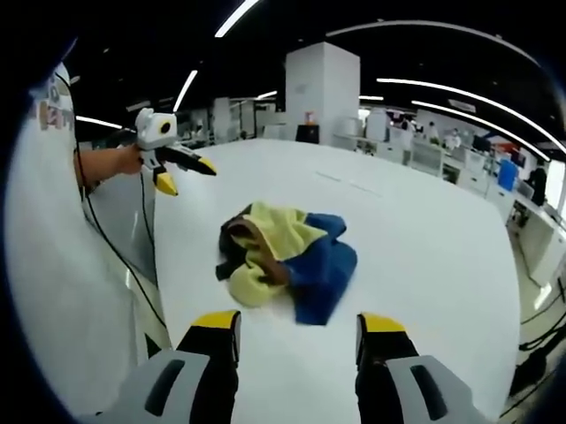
Query: how about pixel (305,222), is it farther than 70 cm from the camera
Result: no
Query: how far away is pixel (282,98) from the white pillar @ (321,88)
Report lengths in centimetres. Reply in plain English.
Result: About 105.1 cm apart.
Query: Distance from pixel (343,346) to pixel (428,106) (centimetres)? Reply in plain English.
Result: Straight line: 704.4 cm.
Query: Who's closer to the camera, the white pillar @ (321,88) or pixel (343,346)? Reply in plain English.
Result: That's pixel (343,346).
Query: Pixel (428,106) and pixel (289,371): which of them is farther from the lens? Reply in plain English.
Result: I think pixel (428,106).
Query: How far away does pixel (385,238) sit from the point where this was shot (centimetres)? Reply in plain English.
Result: Maybe 32.5 cm.
